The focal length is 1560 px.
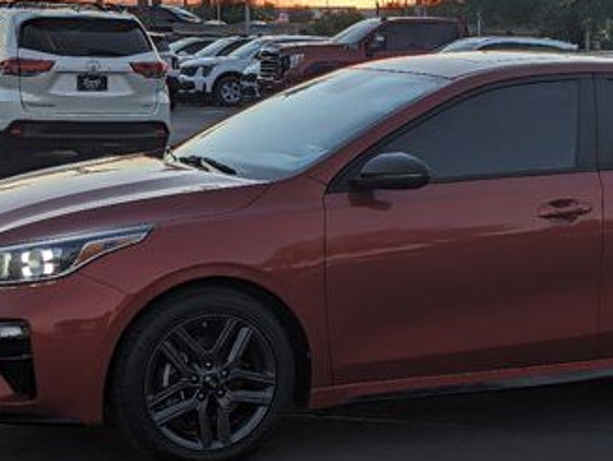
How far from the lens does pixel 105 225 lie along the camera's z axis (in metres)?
5.72

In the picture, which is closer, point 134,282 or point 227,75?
point 134,282

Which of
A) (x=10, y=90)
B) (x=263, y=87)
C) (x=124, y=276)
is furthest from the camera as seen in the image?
(x=263, y=87)

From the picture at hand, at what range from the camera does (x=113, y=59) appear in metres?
16.7

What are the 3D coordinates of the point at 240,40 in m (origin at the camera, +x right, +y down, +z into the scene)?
(-1.49, -4.32, 35.59)

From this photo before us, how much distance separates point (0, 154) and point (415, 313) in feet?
38.3

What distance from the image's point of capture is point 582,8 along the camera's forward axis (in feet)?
142

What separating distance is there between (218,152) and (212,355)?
1.24 m

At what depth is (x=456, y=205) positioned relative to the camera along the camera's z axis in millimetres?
6044

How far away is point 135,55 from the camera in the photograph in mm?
16868

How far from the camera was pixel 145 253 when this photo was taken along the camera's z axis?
566 centimetres

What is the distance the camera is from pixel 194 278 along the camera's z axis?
572 centimetres

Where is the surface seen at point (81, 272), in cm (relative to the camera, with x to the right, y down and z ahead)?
(-80, 15, 563)

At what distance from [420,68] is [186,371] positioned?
1815 millimetres

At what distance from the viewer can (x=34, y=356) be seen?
221 inches

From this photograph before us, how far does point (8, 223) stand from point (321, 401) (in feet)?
4.42

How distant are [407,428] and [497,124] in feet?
4.24

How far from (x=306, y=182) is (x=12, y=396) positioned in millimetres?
1336

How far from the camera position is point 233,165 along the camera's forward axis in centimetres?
644

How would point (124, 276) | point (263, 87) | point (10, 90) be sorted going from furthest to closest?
point (263, 87)
point (10, 90)
point (124, 276)

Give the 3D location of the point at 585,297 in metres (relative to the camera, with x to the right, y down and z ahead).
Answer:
(1.12, 0.27, 6.23)

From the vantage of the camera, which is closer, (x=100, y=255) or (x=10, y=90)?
(x=100, y=255)

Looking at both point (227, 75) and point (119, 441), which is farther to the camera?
point (227, 75)
